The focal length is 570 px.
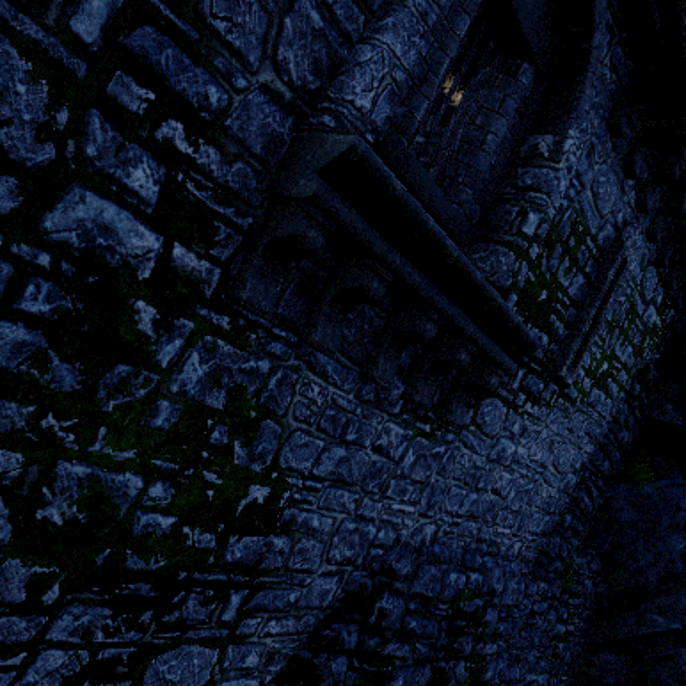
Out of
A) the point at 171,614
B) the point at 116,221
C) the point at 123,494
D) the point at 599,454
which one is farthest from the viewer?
the point at 599,454

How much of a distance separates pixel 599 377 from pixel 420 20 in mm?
8125

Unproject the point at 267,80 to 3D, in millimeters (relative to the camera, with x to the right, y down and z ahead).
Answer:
(-535, -1809, 3866)

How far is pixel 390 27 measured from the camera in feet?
14.2

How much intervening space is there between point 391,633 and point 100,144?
22.1 ft

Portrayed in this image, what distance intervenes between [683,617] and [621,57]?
1233cm

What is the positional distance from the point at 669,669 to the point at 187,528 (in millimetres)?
13987

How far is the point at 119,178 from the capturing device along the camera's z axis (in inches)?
131

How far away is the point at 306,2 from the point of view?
3.90 metres

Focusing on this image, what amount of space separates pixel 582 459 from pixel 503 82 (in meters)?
7.71

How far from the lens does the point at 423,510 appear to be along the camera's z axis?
7588 millimetres

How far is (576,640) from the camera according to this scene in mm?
13305

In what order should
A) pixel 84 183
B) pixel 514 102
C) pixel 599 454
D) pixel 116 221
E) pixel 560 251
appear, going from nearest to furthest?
pixel 84 183, pixel 116 221, pixel 514 102, pixel 560 251, pixel 599 454

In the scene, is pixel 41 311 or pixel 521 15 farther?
pixel 521 15

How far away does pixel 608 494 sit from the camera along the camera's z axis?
1303cm

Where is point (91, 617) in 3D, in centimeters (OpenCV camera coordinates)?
(-194, 210, 419)

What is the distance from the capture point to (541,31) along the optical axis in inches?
260

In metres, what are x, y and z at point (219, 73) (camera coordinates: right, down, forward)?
(-0.81, -1.74, 3.59)

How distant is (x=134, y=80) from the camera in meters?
3.20

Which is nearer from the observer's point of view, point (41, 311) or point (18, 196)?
point (18, 196)

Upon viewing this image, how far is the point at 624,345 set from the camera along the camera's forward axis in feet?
37.0

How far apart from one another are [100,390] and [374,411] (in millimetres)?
3103

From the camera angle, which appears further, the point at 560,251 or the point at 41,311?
the point at 560,251
